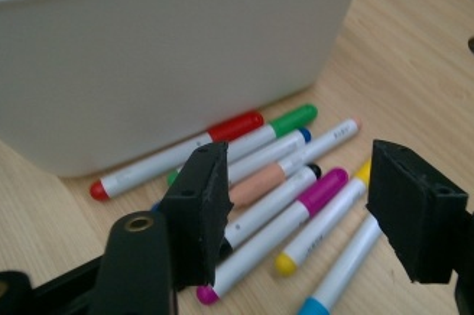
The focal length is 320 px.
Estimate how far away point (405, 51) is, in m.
0.345
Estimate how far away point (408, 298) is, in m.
0.215
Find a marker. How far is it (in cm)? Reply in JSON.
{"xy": [231, 270], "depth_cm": 19.4}
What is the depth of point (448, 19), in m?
0.387
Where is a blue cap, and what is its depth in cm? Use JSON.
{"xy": [304, 130], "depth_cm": 25.6}
